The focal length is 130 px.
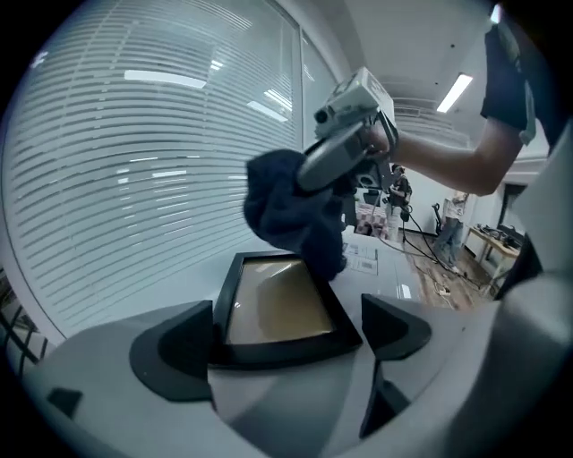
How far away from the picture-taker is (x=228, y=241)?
438mm

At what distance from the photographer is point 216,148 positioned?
0.339m

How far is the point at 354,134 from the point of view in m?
0.108

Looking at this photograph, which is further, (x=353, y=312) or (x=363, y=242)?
(x=363, y=242)

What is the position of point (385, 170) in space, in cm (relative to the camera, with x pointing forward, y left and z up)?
(14.8, -13.0, 7.9)

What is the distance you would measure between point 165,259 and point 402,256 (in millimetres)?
534

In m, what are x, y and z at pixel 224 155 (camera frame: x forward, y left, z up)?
(0.363, 0.195, 0.229)

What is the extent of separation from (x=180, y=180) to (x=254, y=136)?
11.99 inches

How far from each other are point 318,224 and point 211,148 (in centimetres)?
39.5

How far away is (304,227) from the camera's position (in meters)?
0.125

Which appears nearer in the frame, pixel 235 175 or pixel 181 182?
pixel 181 182

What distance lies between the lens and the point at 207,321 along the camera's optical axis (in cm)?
7.4

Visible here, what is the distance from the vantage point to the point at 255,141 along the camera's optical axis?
0.440 meters

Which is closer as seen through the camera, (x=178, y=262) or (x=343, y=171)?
(x=343, y=171)

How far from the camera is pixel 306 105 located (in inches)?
23.95

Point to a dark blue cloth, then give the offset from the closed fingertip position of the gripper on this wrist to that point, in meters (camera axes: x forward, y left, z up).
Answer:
(292, 216), offset (0.008, 0.004, 0.065)

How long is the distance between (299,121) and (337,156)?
2.343 feet

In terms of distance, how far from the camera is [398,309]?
0.202 ft
